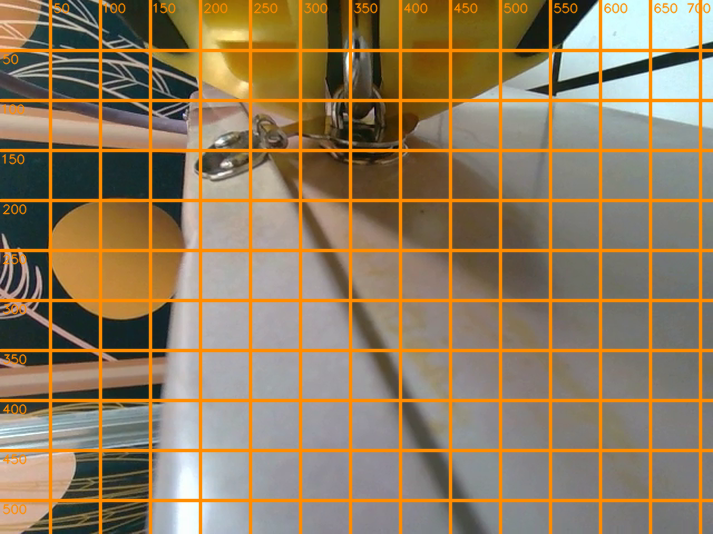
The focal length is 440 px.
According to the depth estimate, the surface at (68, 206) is 59.5 cm from the camera.
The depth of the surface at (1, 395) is 60.9 cm.
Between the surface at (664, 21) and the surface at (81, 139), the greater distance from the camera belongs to the surface at (81, 139).
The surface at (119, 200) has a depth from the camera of 61.5 cm.
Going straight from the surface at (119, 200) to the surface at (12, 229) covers 13.6 cm.
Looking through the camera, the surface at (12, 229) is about 57.7 cm away.
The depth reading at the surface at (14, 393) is 61.3 cm.
